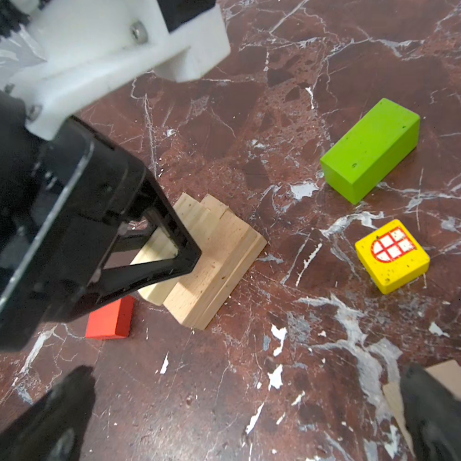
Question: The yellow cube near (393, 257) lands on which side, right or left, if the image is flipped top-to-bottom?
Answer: right

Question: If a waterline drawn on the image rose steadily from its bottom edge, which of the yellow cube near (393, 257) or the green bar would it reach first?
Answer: the yellow cube

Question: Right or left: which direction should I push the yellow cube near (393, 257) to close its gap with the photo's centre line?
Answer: left

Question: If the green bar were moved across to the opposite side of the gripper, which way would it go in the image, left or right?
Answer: left

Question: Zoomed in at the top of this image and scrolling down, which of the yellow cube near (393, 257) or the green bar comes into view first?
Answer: the green bar

